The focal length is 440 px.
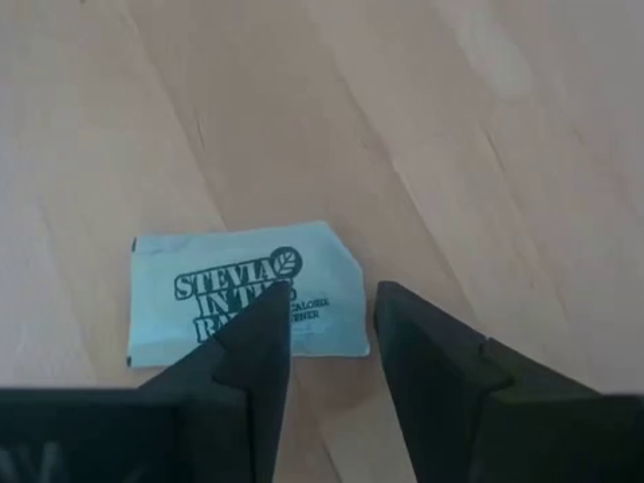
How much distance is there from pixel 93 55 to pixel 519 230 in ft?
0.411

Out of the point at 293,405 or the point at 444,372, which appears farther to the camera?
the point at 293,405

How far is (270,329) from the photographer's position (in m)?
0.078

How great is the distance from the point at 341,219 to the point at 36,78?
0.098 meters

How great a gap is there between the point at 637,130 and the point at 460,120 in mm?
42

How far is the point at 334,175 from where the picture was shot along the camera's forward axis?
11.1cm

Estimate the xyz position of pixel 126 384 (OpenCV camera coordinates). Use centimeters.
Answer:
(-4.8, 3.5, 10.4)

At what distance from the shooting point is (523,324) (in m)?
0.103

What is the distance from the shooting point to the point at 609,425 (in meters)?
0.039

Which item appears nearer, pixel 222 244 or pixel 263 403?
pixel 263 403

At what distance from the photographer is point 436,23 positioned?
11.9 centimetres

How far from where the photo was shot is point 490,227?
0.108m

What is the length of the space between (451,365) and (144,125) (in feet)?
0.322

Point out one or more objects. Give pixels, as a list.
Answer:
- pale green Stevia packet (246, 295)

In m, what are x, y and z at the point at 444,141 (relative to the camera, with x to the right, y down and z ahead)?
(0.031, -0.025, 0.112)

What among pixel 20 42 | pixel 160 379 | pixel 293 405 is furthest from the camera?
pixel 20 42

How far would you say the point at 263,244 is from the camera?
0.108 m

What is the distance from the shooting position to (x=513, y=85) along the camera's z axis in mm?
114
